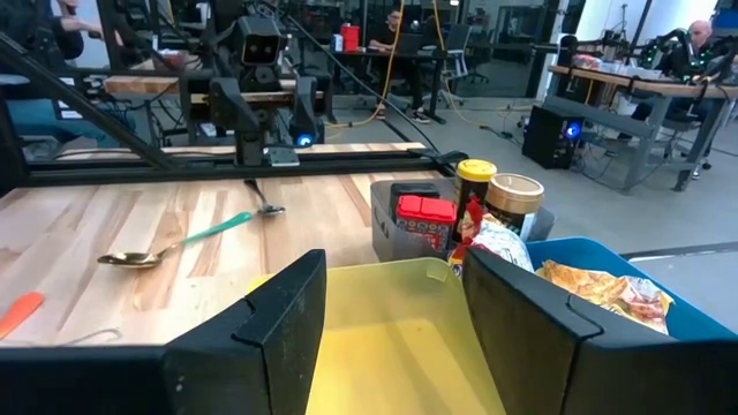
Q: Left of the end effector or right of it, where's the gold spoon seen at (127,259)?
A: Left.
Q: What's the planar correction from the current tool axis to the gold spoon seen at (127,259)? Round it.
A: Left: 28 cm, down: 15 cm.
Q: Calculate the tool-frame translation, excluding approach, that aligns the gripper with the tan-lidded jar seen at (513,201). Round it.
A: Right: 15 cm, down: 8 cm.
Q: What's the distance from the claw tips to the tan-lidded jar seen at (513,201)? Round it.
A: 34 cm.
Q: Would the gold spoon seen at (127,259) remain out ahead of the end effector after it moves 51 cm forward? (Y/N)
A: N.
